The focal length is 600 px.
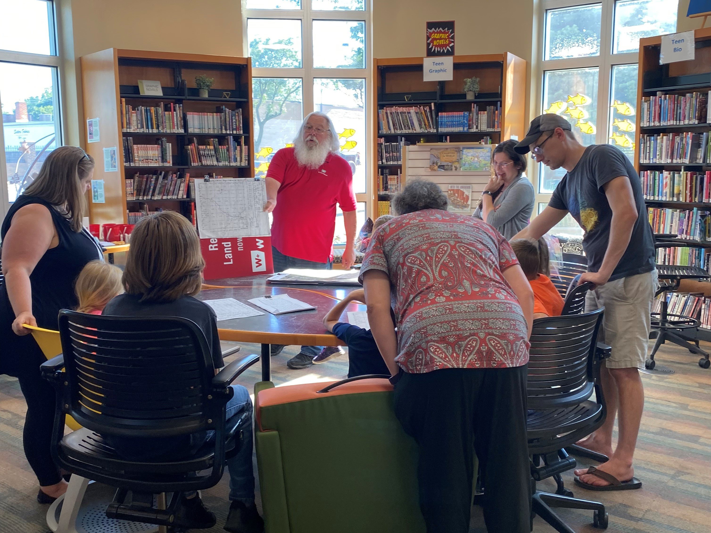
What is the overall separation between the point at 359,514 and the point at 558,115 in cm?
173

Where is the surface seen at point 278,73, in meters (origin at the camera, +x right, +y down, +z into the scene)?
(-0.87, -2.17, 6.70)

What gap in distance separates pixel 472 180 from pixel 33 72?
450cm

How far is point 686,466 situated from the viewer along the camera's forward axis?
2.69 m

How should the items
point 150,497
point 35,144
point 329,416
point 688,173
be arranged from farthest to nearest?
point 35,144
point 688,173
point 150,497
point 329,416

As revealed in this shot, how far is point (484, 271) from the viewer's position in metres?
1.60

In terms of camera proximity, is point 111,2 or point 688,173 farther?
point 111,2

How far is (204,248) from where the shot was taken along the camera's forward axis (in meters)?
3.07

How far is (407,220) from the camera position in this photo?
66.3 inches

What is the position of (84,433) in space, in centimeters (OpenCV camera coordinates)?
(-84, 52, 186)

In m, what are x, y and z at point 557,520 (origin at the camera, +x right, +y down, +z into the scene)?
(0.70, 0.88, 2.06)

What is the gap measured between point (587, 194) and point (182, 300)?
5.50 feet

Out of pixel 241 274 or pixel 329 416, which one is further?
pixel 241 274

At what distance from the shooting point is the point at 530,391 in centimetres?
190

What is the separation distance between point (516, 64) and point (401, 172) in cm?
162

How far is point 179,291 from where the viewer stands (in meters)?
1.75

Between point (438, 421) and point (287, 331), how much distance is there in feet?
2.41

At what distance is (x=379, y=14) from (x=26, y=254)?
5237 mm

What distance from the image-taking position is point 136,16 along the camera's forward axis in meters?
6.03

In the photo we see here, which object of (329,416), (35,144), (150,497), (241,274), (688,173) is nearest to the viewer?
(329,416)

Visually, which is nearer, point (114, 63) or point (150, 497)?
point (150, 497)

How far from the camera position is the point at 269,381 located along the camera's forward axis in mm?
1939

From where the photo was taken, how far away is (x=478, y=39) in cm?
635
